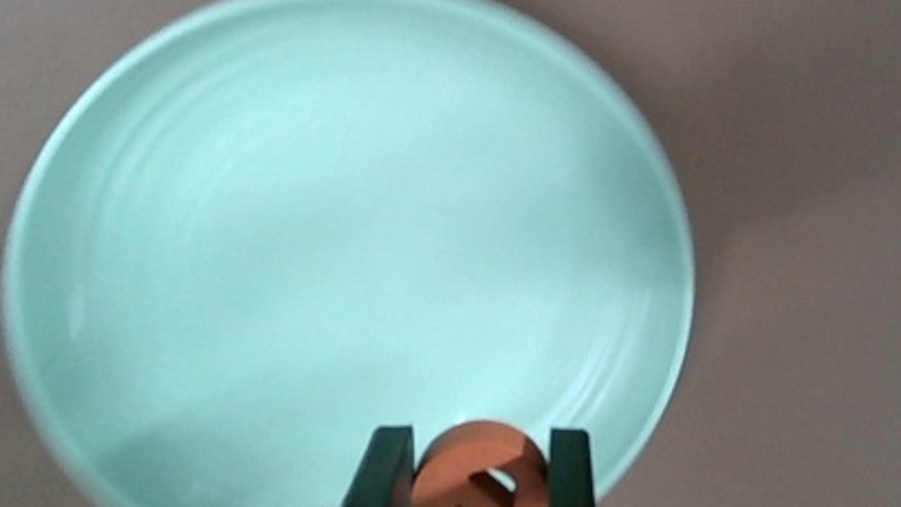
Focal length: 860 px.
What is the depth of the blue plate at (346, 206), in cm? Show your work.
Real span ≈ 19.6 cm
Edge pixels: (5, 323), (678, 193)
Apparent span = √((678 - 5)² + (323 - 193)²) = 685 px
Distance = focal length · real span / apparent span = 860 · 19.6 / 685 = 24.6 cm
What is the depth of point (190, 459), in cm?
27.6
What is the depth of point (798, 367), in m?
0.31
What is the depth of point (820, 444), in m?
0.32
